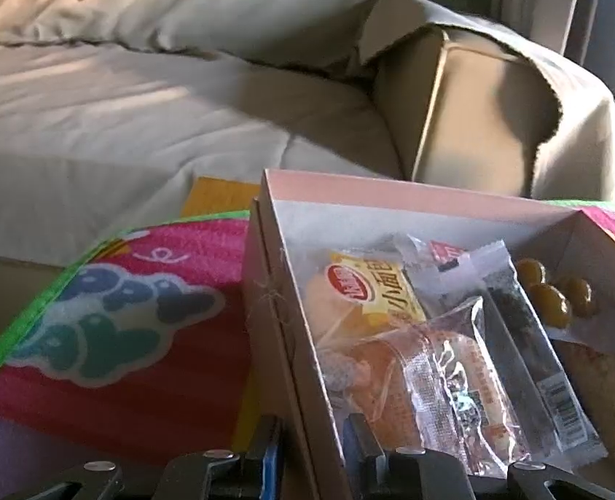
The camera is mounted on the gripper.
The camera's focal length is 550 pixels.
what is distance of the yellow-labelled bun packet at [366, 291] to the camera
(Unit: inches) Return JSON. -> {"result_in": 9.1}
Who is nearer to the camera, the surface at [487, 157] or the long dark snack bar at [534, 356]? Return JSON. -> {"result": "long dark snack bar at [534, 356]"}
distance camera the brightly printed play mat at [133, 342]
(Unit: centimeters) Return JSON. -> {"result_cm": 23.0}
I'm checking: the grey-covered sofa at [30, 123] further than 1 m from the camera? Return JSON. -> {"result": false}
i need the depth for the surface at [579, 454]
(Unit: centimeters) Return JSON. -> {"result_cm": 18.5}
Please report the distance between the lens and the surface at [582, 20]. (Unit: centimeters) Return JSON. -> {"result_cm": 89.1}
